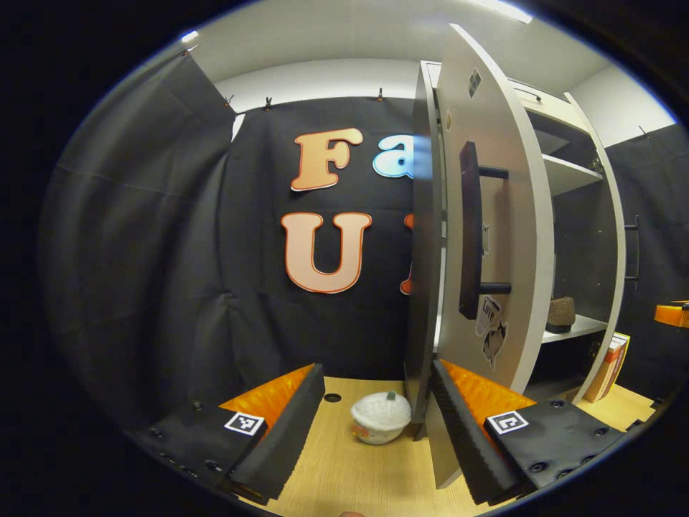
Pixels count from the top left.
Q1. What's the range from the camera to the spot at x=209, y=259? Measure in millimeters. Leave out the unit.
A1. 782

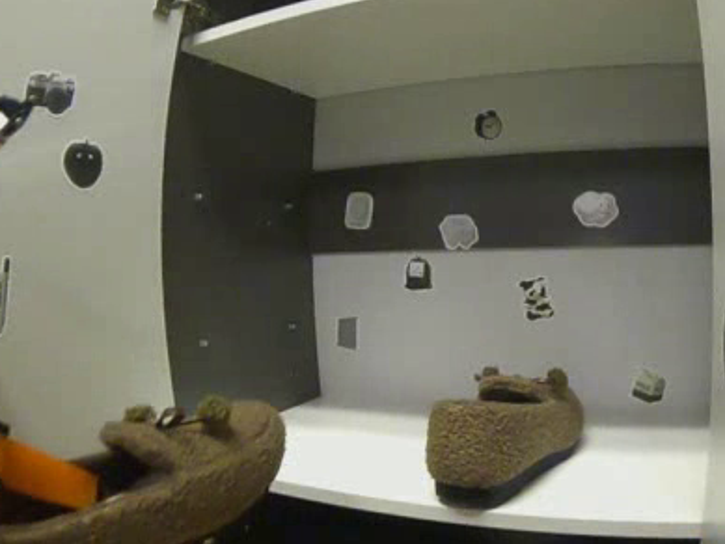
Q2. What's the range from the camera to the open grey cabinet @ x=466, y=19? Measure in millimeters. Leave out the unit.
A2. 517

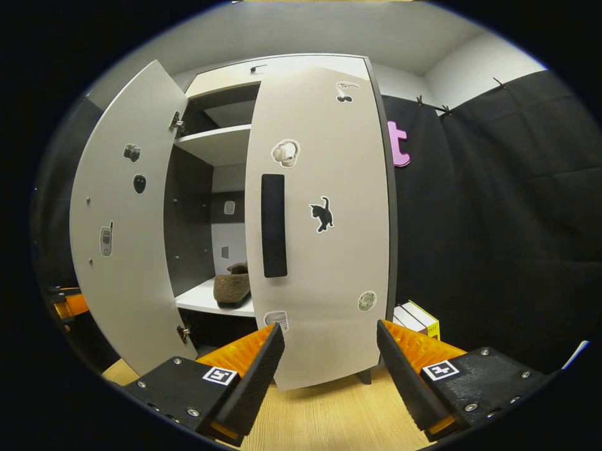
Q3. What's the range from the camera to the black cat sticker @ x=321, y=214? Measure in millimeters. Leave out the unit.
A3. 329

